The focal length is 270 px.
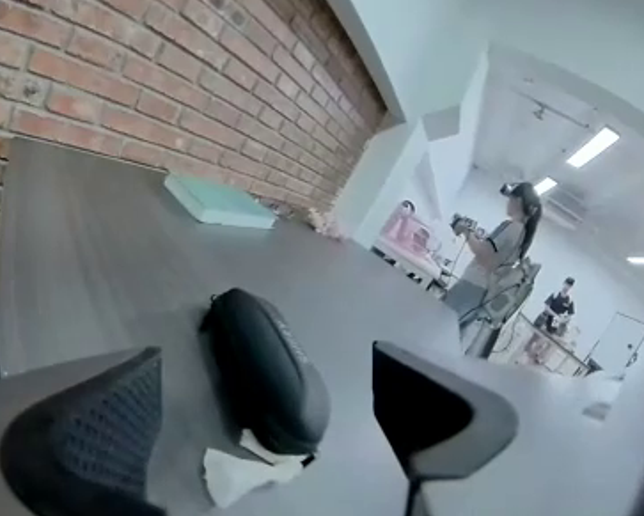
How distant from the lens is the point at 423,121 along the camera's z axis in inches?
54.04

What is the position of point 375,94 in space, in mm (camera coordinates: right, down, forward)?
(291, -800, 1192)

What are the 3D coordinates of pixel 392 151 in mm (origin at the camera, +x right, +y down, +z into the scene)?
(403, -572, 1398)

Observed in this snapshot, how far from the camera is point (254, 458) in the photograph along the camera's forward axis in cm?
17.6

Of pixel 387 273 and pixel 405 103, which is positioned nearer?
pixel 387 273

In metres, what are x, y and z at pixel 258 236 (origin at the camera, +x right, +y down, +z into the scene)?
(-0.141, -0.046, 0.579)

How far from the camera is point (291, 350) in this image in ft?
0.702

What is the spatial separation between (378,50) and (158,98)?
0.768 m

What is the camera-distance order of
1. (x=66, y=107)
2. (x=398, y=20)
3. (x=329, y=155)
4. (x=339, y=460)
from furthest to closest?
(x=329, y=155)
(x=398, y=20)
(x=66, y=107)
(x=339, y=460)

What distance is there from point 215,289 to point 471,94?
1.724 metres

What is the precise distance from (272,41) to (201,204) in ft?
1.758

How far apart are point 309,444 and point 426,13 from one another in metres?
1.475

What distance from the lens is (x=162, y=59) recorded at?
415 millimetres

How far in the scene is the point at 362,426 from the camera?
268 millimetres

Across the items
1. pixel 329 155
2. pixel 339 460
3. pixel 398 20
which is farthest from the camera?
pixel 329 155

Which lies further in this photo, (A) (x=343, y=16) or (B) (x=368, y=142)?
(B) (x=368, y=142)

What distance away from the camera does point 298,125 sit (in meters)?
0.904

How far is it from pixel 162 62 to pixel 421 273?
197.8cm

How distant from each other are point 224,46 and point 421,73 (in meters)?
1.090

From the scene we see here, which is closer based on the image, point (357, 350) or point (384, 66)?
point (357, 350)

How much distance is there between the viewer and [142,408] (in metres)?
0.066

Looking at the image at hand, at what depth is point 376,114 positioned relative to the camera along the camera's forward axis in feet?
4.316

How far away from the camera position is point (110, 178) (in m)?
0.387
